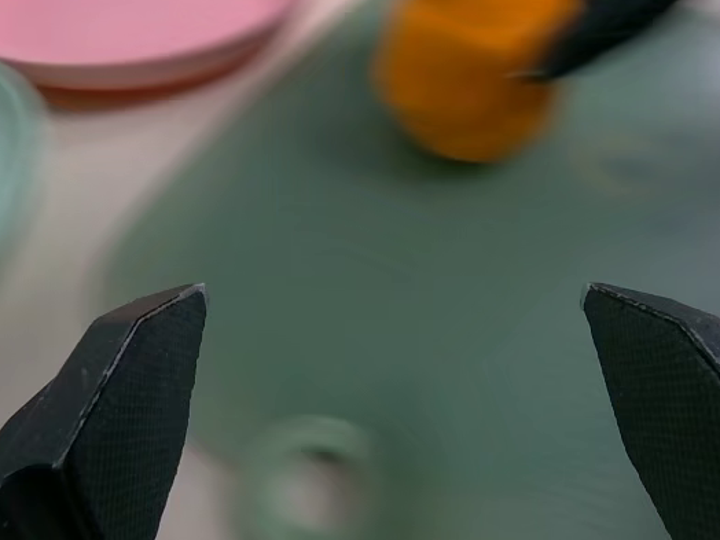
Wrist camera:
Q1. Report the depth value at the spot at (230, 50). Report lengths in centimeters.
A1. Around 25 cm

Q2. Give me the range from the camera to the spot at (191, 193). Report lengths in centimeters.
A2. Around 20 cm

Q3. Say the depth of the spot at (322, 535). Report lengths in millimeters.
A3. Around 126 mm

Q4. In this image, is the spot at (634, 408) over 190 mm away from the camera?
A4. No

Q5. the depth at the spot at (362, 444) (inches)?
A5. Around 5 in

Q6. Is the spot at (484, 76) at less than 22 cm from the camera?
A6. Yes

